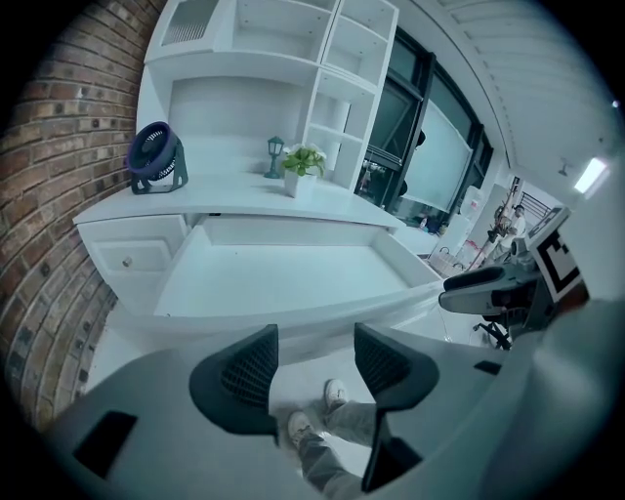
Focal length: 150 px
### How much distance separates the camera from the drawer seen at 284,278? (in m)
0.316 m

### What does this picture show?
A gripper's wide-angle view of a white desk with shelves and an open, empty drawer, beside a brick wall, with a fan, a lantern and a potted plant on top.

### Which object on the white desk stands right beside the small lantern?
A potted plant

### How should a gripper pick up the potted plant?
Grasp it gently by its white pot, keeping it upright and avoiding the leaves and flowers.

